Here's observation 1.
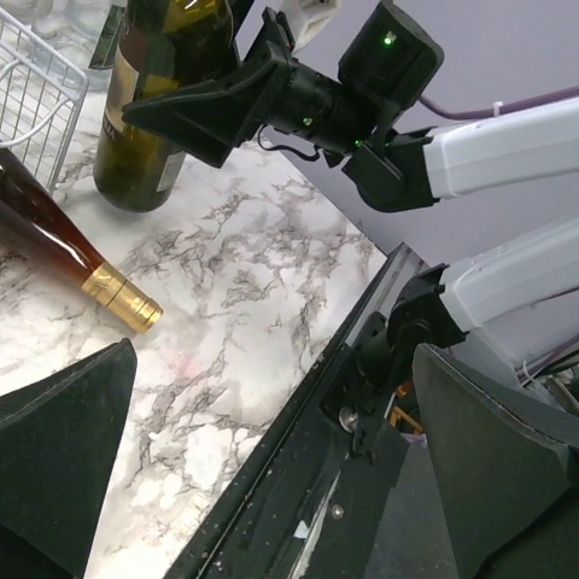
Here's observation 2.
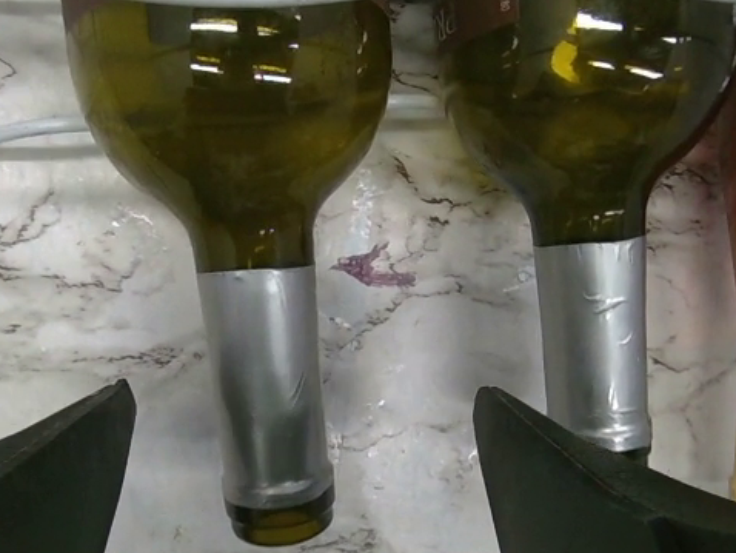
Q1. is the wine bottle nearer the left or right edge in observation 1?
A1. left

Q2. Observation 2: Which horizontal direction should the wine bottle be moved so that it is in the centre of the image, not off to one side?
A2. right

